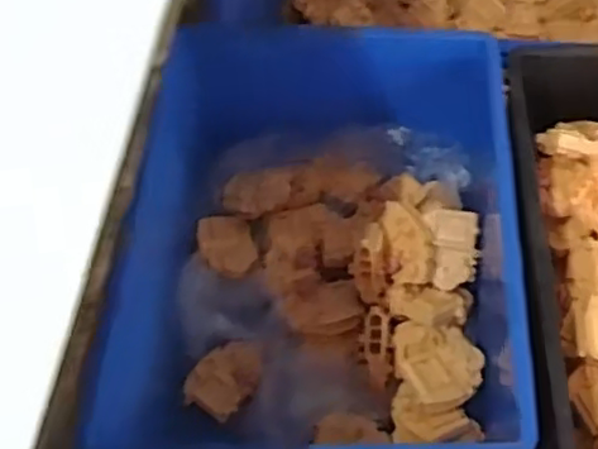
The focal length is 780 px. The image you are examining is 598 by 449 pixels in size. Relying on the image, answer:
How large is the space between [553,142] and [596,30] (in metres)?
0.529

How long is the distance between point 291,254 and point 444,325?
203 mm

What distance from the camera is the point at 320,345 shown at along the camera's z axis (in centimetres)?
89.4

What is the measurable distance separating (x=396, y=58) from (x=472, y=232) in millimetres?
264

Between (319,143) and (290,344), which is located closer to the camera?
(290,344)

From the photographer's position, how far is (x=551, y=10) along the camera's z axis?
1.327m

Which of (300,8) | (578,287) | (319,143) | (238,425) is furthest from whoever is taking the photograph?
(300,8)

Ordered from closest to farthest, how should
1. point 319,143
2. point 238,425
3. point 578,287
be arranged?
point 578,287, point 238,425, point 319,143

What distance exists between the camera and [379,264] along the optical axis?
34.58 inches

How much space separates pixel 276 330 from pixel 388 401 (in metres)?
0.154

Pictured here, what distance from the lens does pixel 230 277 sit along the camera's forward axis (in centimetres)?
96.9

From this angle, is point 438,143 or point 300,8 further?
point 300,8

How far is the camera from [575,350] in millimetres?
772

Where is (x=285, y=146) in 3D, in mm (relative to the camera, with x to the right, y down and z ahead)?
(-15, -102, 1020)

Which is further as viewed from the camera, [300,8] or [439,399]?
[300,8]

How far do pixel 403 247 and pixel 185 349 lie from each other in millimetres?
278

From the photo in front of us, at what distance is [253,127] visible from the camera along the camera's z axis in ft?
3.262

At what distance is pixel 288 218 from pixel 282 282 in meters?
0.122

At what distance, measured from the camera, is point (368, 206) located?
99.9 cm

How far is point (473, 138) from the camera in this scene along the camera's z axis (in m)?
1.035

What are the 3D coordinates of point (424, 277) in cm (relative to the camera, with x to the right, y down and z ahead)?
(14.9, 6.3, 90.8)

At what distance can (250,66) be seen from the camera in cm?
95.8

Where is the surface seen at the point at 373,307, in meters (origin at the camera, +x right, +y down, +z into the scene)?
(0.087, 0.095, 0.887)
